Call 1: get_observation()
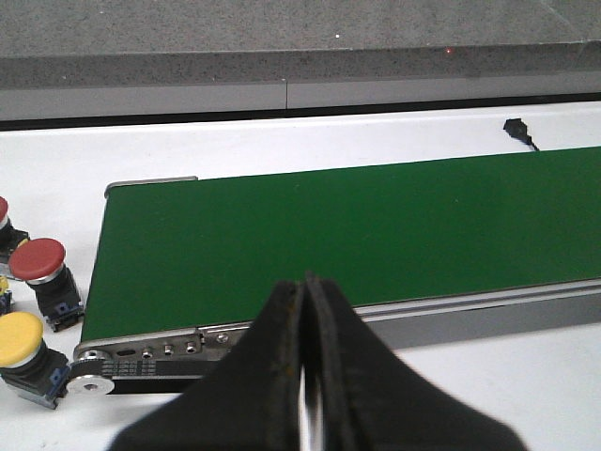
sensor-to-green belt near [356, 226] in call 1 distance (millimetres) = 385
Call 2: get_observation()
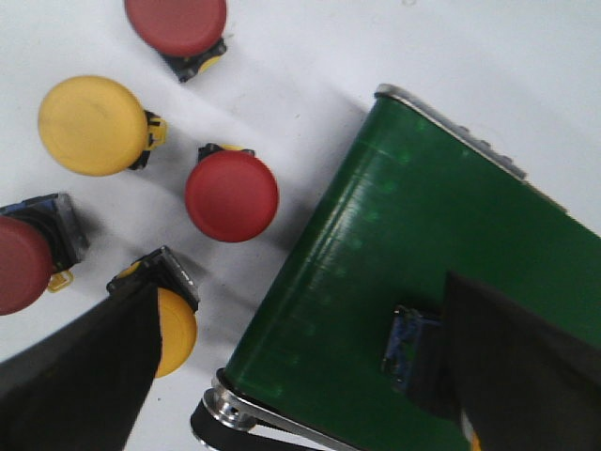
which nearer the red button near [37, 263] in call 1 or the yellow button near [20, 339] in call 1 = yellow button
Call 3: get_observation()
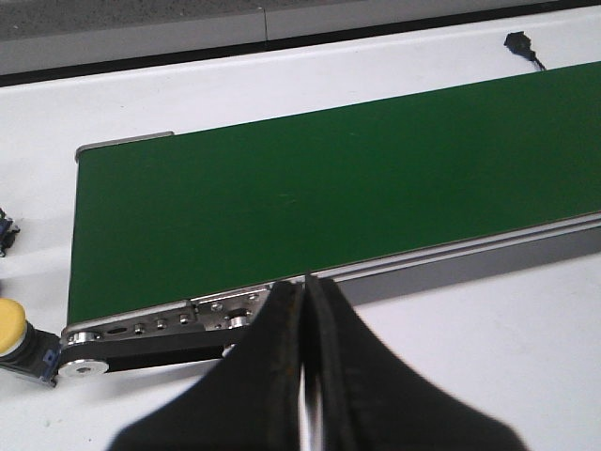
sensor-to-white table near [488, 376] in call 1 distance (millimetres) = 371
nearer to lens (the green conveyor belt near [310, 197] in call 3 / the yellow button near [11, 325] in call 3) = yellow button
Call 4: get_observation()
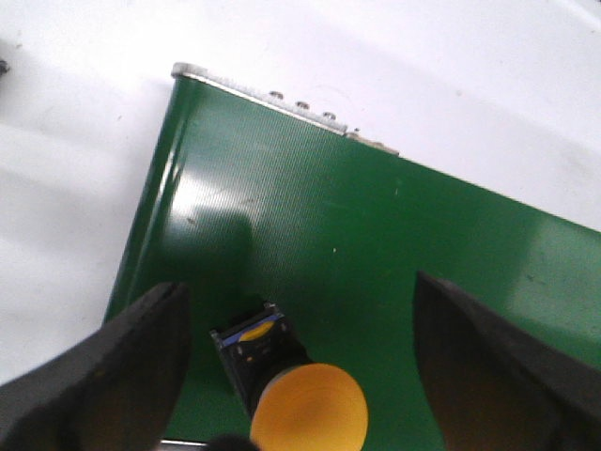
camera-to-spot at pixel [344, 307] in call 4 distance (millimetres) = 227
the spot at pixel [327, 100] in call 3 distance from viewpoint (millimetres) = 504
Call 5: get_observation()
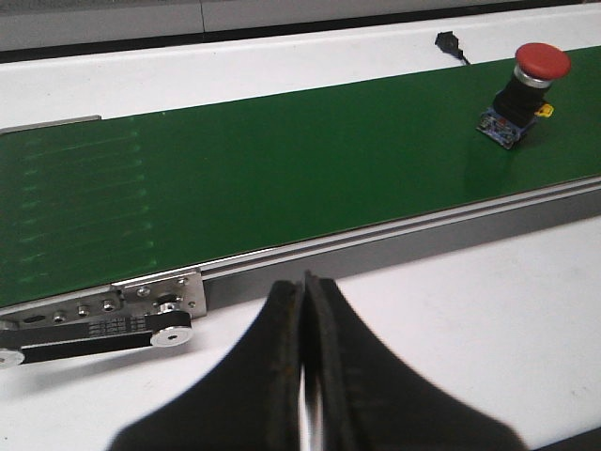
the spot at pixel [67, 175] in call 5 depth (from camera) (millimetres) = 333
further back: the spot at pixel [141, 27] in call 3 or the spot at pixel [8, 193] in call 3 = spot at pixel [141, 27] in call 3
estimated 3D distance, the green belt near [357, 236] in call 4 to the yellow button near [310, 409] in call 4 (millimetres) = 96
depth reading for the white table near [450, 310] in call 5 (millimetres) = 364
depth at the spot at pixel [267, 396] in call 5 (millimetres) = 68
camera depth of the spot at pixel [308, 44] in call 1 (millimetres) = 545
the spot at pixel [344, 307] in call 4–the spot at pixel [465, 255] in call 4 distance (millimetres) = 75
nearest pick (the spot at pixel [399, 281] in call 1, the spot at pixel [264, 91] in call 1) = spot at pixel [399, 281] in call 1
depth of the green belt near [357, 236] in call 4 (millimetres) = 226
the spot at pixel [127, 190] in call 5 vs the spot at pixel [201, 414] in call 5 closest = spot at pixel [201, 414] in call 5
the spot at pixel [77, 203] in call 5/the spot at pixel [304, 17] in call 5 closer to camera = spot at pixel [77, 203] in call 5
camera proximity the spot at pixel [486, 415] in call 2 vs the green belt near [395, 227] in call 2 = spot at pixel [486, 415] in call 2
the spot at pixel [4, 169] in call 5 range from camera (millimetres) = 333
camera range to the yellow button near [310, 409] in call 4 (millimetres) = 149
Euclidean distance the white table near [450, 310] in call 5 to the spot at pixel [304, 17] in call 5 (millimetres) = 387
